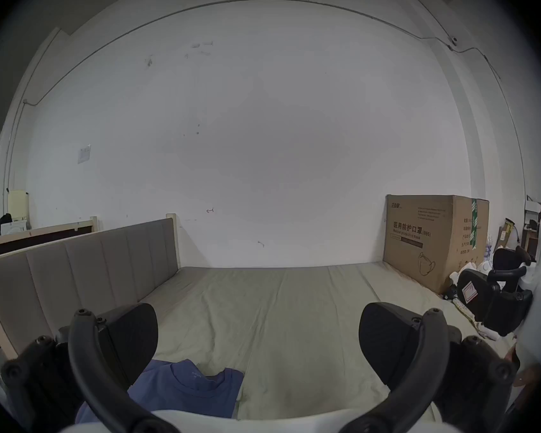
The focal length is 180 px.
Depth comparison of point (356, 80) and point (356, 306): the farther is point (356, 80).
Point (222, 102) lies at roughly 108.7 cm from the camera.
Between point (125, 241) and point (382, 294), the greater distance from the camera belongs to point (382, 294).
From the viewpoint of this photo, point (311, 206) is 116.6 cm away.
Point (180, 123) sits 108.9 cm from the camera.
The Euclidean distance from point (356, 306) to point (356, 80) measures 154.3 cm.
